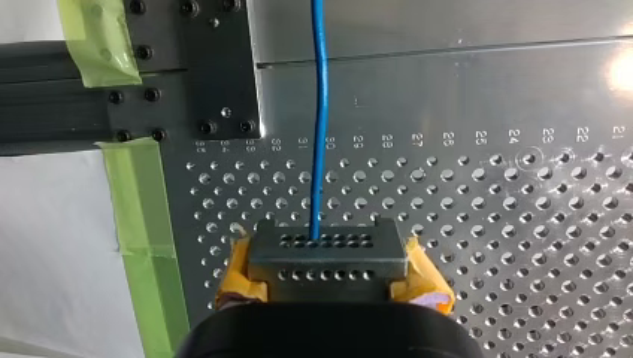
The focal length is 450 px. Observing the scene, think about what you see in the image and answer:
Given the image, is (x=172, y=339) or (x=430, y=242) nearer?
(x=430, y=242)

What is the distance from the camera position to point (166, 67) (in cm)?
32.6

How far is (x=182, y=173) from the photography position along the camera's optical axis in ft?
1.14

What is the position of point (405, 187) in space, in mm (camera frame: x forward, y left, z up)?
(318, -61, 3)

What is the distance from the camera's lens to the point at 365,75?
29.8 cm

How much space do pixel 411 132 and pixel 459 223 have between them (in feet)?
0.24

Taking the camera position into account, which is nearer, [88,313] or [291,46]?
[291,46]

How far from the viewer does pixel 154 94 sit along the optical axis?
0.33 metres

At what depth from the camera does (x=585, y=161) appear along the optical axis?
284 millimetres

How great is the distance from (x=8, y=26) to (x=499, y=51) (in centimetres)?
35.2

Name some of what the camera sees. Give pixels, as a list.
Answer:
- cable (320,112)

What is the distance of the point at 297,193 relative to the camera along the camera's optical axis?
33.2 centimetres

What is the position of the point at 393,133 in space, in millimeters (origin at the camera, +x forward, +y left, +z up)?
(305, -51, 40)

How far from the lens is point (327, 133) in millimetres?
315

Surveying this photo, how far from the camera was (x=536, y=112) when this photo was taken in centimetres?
28.2

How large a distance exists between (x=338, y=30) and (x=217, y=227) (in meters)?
0.17

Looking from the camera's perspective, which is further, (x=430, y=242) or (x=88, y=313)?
(x=88, y=313)

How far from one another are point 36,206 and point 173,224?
0.13 m
